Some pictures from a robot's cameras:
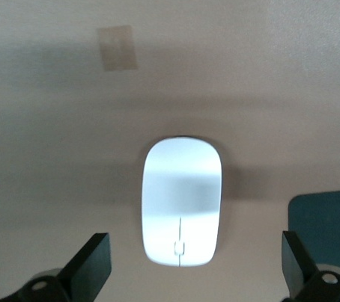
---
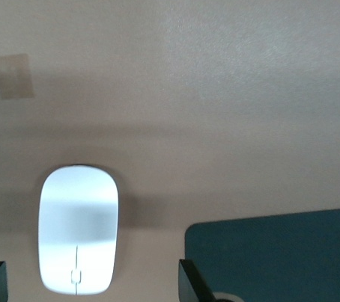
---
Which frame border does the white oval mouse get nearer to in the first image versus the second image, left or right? Right.
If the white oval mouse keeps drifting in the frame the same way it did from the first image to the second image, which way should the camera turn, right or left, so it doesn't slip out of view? Left.
